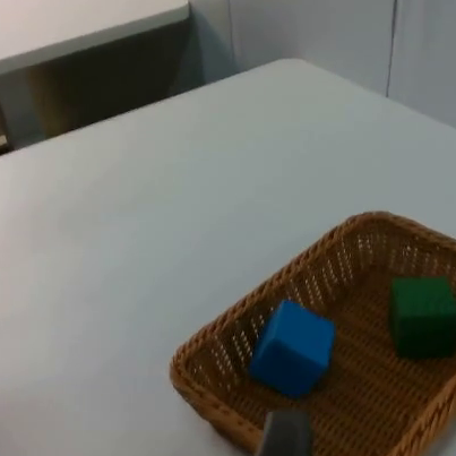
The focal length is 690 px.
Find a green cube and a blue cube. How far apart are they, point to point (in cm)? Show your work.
Green cube: at (423, 304), depth ~ 58.0 cm
Blue cube: at (292, 353), depth ~ 53.7 cm
Gap across the image ~ 11.8 cm
Depth gap = 58.0 - 53.7 = 4.3 cm
Total distance = sqrt(gap across the image**2 + depth gap**2) = sqrt(11.8**2 + 4.3**2) = 12.6 cm
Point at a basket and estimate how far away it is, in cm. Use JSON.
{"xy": [380, 406], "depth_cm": 56.4}
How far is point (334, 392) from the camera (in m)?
0.58
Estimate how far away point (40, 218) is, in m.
0.80
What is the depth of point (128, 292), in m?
0.70
